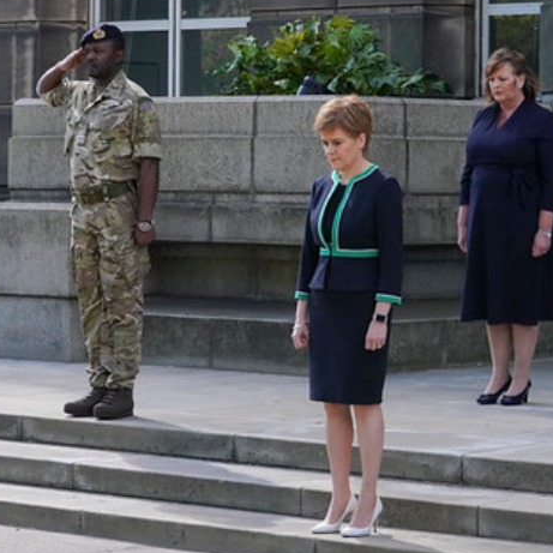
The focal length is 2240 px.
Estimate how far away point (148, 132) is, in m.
12.477
